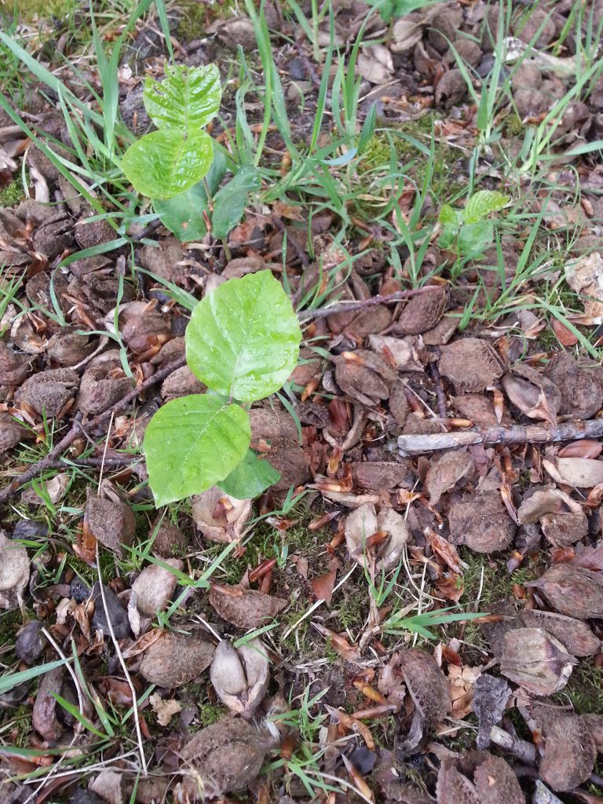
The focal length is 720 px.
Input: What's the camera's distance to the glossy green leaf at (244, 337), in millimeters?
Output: About 200mm.
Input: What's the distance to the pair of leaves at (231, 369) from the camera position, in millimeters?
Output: About 201mm.
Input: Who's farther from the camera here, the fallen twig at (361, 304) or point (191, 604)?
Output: The fallen twig at (361, 304).
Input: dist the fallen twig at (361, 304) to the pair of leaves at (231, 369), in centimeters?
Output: About 7.0cm.
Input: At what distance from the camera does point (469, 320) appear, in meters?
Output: About 0.258m.
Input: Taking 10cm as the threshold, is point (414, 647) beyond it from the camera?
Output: Yes.
